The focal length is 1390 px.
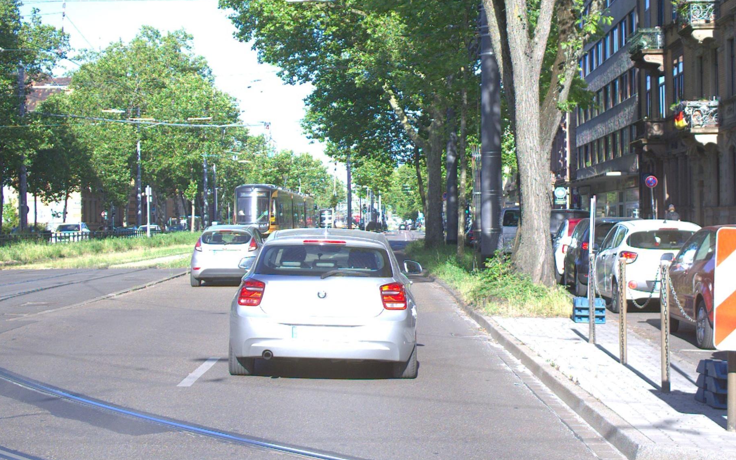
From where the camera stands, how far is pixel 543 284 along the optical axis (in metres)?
22.5

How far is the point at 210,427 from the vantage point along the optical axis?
988 cm

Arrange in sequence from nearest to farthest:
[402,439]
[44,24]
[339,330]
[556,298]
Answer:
[402,439]
[339,330]
[556,298]
[44,24]

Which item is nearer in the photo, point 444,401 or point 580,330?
point 444,401

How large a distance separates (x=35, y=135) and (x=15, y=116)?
1.90 metres

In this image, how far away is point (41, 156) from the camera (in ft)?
261

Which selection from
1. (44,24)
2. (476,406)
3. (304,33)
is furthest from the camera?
(44,24)

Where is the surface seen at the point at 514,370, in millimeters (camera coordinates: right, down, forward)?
(1471, 1399, 13931)

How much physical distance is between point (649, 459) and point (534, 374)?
5160mm

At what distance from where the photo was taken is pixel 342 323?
1191 centimetres

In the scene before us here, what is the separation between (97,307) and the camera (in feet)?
72.5

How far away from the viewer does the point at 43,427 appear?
9.68m

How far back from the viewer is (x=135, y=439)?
9161mm

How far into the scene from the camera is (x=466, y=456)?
8.61 m

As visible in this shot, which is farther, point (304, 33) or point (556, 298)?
point (304, 33)

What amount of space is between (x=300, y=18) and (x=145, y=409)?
39178 mm

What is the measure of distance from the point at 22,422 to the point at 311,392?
2.65 metres

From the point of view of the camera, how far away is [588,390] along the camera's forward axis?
36.5 feet

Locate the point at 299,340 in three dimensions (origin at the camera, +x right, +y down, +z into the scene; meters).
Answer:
(-0.61, 0.97, 12.33)

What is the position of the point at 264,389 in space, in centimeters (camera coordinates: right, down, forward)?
(-89, 136, 1197)

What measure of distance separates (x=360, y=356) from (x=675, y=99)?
51.3 m

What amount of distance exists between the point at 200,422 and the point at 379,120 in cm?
6827

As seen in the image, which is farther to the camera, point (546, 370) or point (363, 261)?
point (546, 370)
